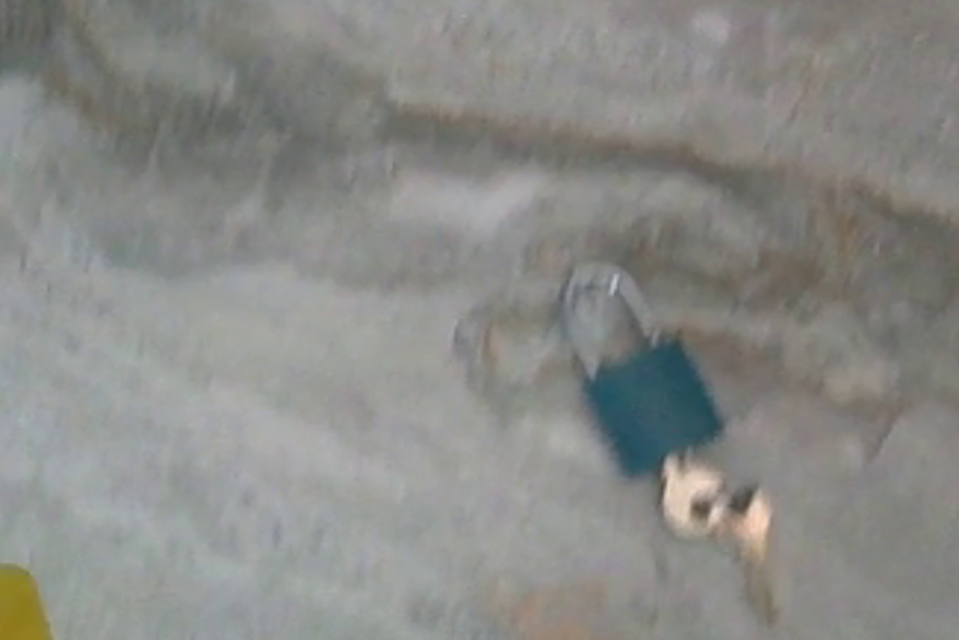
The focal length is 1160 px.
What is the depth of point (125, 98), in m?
0.28
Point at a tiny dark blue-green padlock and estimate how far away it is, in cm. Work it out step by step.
Position in the image: (647, 390)
Opposite edges: (582, 265), (675, 453)
Apparent size = sqrt((675 - 582)^2 + (453 - 265)^2) = 210 px
Physical size ≈ 4.9 cm
Depth = focal length * physical size / apparent size = 1160 * 4.9 / 210 = 27.1 cm
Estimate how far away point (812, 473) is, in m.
0.27
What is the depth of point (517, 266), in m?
0.28
